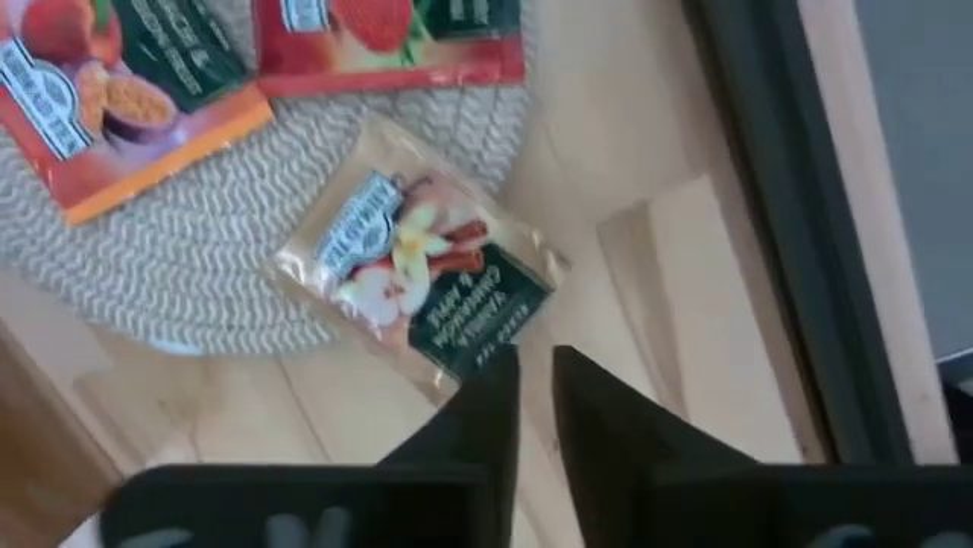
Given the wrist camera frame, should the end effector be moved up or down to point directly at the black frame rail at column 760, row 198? Up.
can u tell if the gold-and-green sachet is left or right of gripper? Left.
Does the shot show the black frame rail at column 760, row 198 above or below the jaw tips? Above.
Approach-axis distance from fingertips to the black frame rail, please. 6.5 cm.
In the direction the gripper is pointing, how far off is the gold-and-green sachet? 4.9 cm.
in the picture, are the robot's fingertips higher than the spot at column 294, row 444 Yes.
